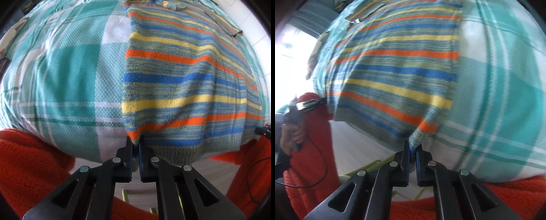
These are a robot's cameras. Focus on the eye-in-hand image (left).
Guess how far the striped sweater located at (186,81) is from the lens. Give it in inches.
3.8 inches

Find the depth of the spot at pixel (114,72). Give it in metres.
0.099 metres

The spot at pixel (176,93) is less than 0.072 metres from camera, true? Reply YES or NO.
NO

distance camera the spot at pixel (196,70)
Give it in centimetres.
9.4 centimetres

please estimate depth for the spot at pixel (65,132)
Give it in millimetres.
105 millimetres

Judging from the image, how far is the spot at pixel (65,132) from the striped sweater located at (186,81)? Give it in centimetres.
14.9 centimetres

